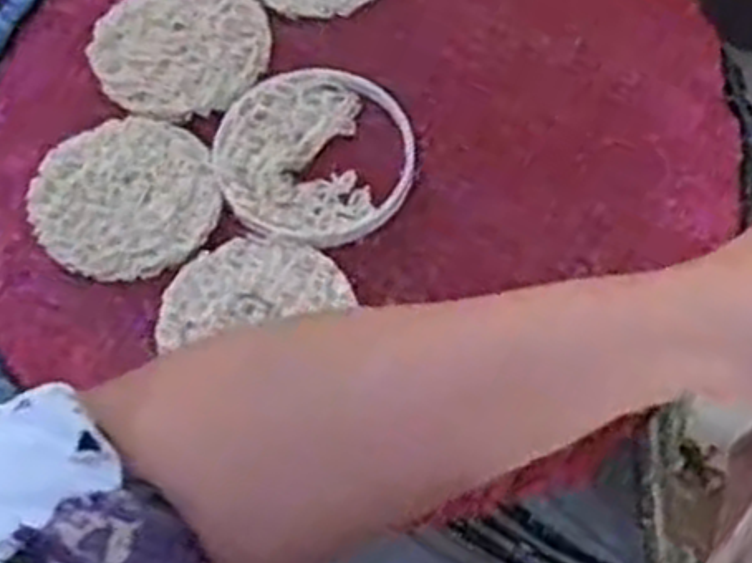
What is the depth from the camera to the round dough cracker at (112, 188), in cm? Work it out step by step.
Opposite edges: (27, 198), (222, 198)
Real size parallel to the image plane: about 8.5 cm
Apparent size = 222 - 27 = 195 px
Focal length: about 1260 px
Depth = focal length * real size / apparent size = 1260 * 8.5 / 195 = 54.9 cm
